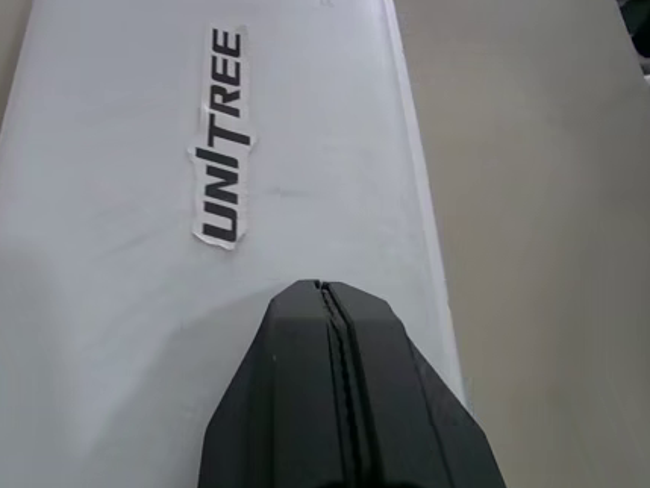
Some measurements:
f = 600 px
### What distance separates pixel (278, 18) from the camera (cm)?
12.6 cm.

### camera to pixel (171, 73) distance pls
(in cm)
11.3 cm.

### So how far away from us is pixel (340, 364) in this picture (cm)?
7.1 cm.

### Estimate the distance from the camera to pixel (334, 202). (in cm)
11.0 cm.

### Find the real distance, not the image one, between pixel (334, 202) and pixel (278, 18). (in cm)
4.5 cm.

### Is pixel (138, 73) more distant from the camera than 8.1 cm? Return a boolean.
True

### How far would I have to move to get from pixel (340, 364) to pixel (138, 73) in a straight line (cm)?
7.2 cm.

